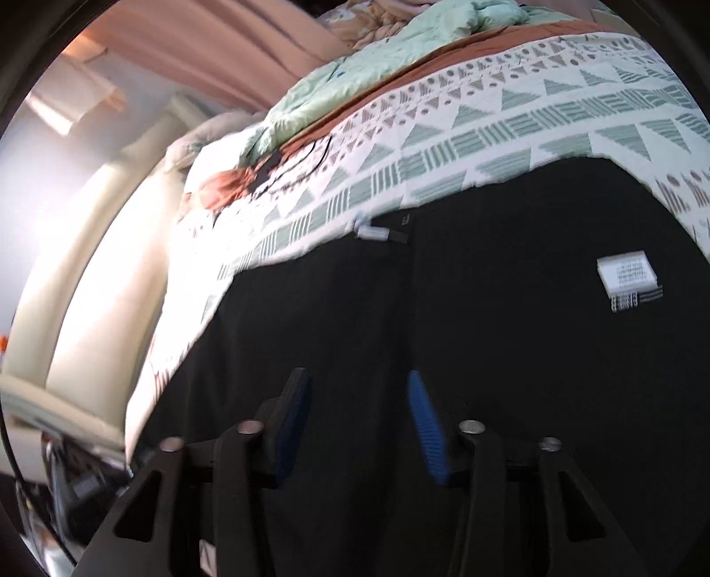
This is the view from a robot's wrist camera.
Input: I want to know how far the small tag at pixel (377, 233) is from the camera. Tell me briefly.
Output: Around 24.7 cm.
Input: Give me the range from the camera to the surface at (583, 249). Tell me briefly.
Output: 12.7 cm.
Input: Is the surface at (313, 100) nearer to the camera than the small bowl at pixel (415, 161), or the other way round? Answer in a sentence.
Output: This image doesn't seem to have a small bowl in it.
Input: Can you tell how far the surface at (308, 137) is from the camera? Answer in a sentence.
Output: The depth is 64.6 cm.
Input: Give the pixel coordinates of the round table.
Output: I don't see the round table anywhere in the frame.
